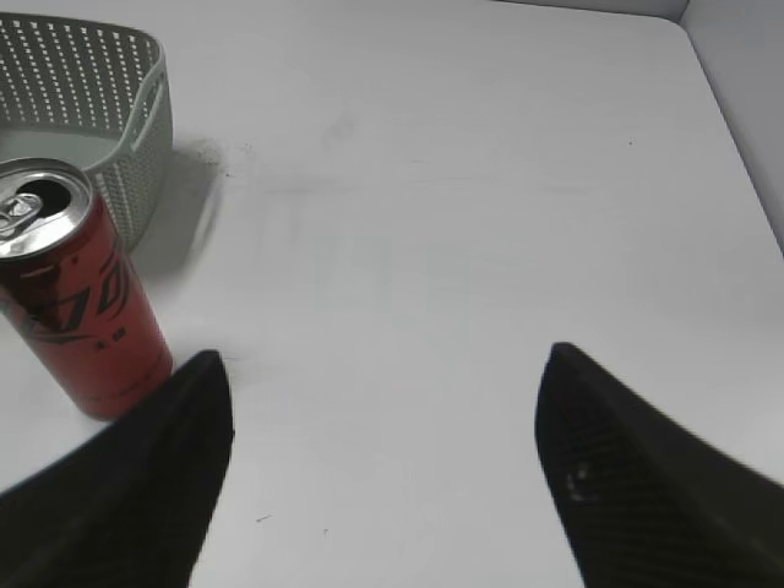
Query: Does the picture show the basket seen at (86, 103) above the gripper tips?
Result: Yes.
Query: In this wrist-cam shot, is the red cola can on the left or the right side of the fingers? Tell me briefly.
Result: Going by the photo, left.
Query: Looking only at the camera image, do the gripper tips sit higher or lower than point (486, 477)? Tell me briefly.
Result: In the camera image, the gripper tips appear higher than point (486, 477).
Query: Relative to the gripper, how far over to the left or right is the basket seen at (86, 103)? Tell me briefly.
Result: 21.9 cm to the left, roughly.
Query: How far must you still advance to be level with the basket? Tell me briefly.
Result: 37.2 cm or so.
